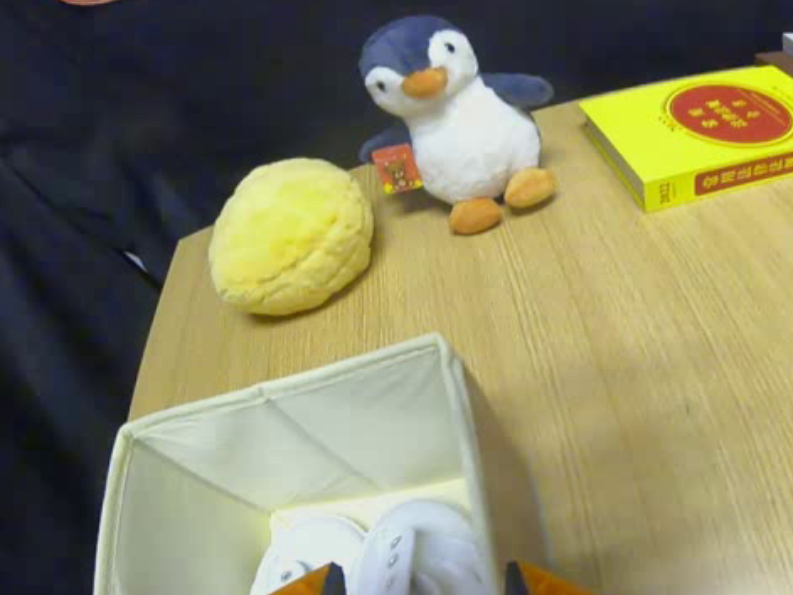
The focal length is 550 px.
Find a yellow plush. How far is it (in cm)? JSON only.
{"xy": [295, 221], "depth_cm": 44.8}
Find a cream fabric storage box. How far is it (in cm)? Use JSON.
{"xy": [356, 435], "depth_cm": 28.4}
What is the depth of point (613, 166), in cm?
49.6
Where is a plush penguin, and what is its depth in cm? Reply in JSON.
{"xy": [460, 107], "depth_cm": 44.0}
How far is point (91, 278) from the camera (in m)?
0.838
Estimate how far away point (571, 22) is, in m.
0.577
